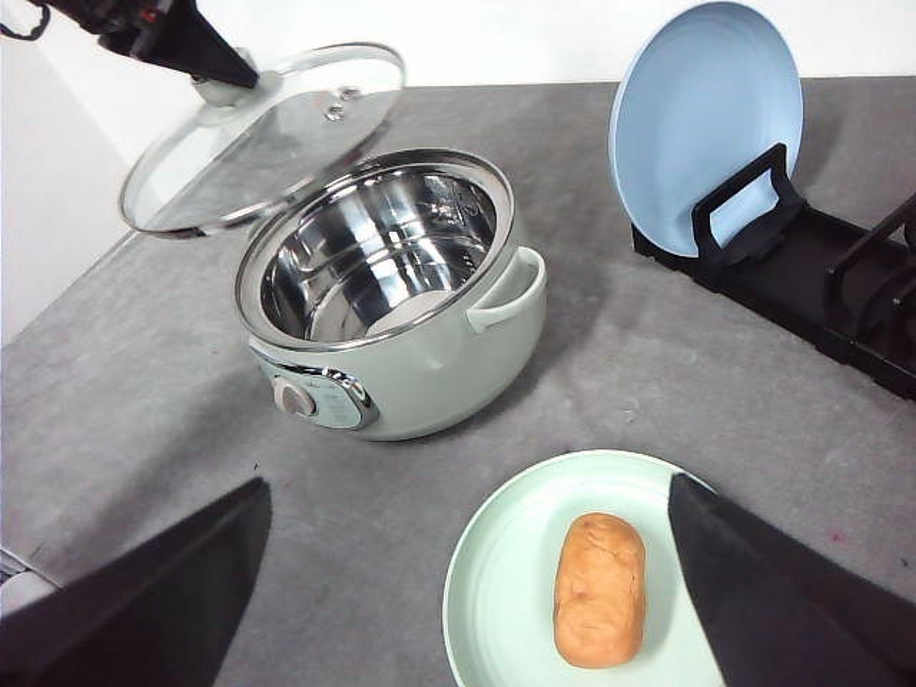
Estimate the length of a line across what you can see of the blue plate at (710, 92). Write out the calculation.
Real size ≈ 19.0 cm
Edge pixels: (619, 194), (786, 47)
Size in the image = √((786 - 619)² + (194 - 47)²) = 222 px
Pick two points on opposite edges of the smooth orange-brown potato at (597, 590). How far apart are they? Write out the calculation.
Real size ≈ 5.1 cm
Edge pixels: (554, 590), (644, 590)
Size in the image = 644 - 554 = 90 px
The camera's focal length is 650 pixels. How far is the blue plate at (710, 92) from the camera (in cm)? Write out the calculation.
Distance from the camera = focal length × real size / size in the image = 650 × 19.0 / 222 = 55.6 cm
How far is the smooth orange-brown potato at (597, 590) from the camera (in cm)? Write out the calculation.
Distance from the camera = focal length × real size / size in the image = 650 × 5.1 / 90 = 36.8 cm
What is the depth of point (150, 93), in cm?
131.1
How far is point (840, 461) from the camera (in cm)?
43.4
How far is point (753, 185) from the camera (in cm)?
56.7
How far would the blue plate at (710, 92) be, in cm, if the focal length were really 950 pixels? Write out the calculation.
Distance from the camera = focal length × real size / size in the image = 950 × 19.0 / 222 = 81.3 cm
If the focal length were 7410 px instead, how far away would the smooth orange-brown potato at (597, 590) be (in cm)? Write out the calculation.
Distance from the camera = focal length × real size / size in the image = 7410 × 5.1 / 90 = 419.9 cm
